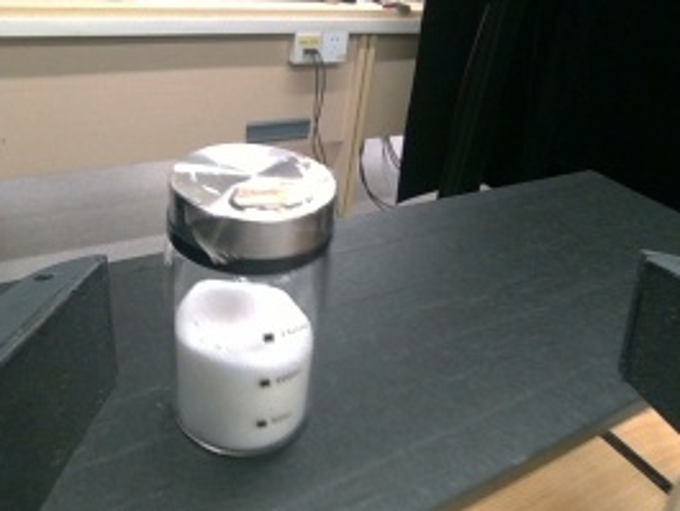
I'd like to know which is nearer the camera: the spot at x=447, y=50 or the spot at x=411, y=6.
The spot at x=447, y=50.
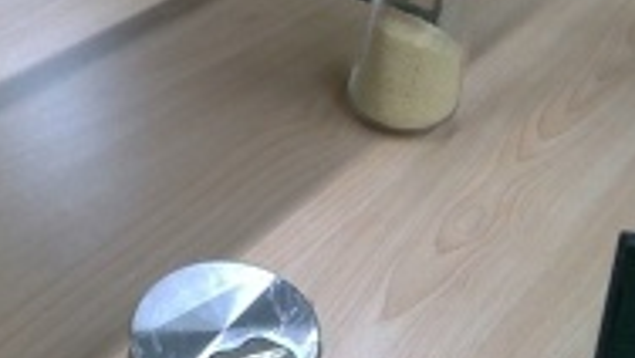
I'd like to know which is nearer the camera: the spot at x=491, y=42 or the spot at x=38, y=268.
The spot at x=38, y=268.
